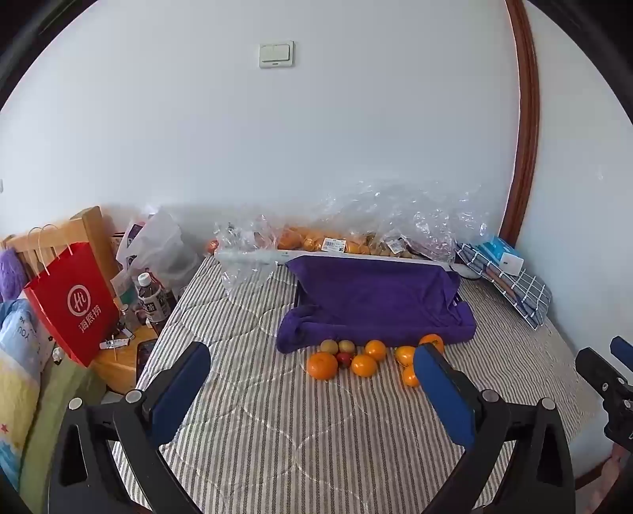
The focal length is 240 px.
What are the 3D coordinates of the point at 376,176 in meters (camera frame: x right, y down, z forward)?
(0.171, -0.263, 0.601)

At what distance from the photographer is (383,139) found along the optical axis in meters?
0.548

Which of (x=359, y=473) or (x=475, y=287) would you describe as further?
(x=475, y=287)

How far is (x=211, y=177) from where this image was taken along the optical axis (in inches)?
23.45

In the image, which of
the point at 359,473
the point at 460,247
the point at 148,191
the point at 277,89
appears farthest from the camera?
the point at 148,191

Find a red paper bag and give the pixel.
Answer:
[75,300]

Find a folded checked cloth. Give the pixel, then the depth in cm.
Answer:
(514, 285), 42.5 cm

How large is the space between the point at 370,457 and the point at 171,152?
80.5cm

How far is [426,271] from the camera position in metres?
0.517

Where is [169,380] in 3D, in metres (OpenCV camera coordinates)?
(-0.053, 0.039, 0.072)

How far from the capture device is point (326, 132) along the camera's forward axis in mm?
541

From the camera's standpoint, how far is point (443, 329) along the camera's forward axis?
356 millimetres

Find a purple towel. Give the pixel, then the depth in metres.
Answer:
(376,300), 0.463 metres

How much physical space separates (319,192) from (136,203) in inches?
23.31

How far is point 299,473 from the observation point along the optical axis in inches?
8.09

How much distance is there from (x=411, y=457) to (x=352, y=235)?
20.10 inches

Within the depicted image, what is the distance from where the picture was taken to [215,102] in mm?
483

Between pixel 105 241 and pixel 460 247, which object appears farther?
pixel 105 241

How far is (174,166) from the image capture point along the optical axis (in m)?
0.568

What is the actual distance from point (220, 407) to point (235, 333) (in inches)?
5.46
